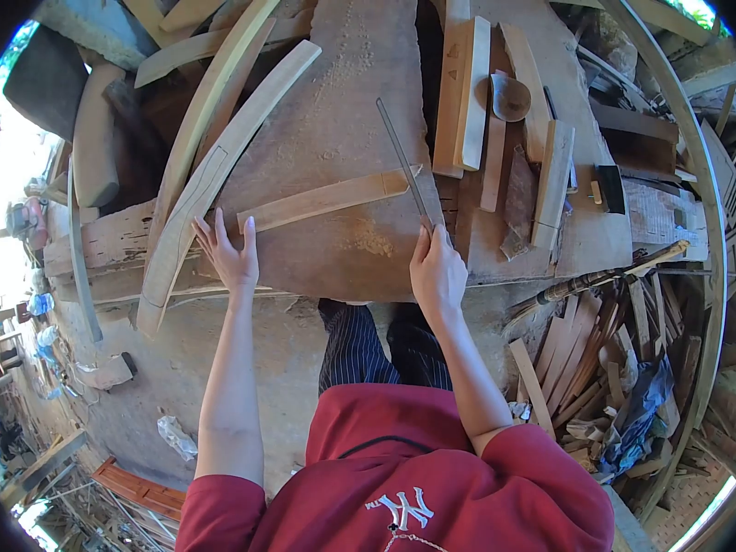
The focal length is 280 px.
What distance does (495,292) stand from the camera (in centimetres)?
129.9

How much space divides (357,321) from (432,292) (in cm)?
40.1

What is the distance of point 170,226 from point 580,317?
1855 mm

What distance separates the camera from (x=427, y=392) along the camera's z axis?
1.571 ft

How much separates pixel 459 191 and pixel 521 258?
153mm

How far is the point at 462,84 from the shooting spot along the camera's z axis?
1.274 feet

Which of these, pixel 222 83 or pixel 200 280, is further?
pixel 200 280

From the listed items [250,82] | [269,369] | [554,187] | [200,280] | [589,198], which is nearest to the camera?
[554,187]

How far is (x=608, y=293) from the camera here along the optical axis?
4.334 feet

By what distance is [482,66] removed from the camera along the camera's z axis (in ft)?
1.21

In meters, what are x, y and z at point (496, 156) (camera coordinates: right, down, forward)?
(0.208, -0.195, 0.397)

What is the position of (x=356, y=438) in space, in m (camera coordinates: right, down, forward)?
(-0.019, 0.270, 0.416)

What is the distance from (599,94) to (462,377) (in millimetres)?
1214

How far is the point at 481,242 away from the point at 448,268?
117 mm

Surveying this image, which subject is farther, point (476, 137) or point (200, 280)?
point (200, 280)

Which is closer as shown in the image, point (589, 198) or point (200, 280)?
point (589, 198)

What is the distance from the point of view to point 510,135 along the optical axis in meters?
0.39

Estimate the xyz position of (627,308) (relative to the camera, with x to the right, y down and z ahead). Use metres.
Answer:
(1.719, 0.201, 1.265)

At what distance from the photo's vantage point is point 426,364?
1.930 ft

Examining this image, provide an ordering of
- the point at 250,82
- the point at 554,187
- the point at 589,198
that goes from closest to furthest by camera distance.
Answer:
the point at 554,187 → the point at 589,198 → the point at 250,82

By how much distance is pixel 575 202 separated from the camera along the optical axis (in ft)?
1.34

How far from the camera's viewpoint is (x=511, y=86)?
377 mm

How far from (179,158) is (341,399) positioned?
55.9cm
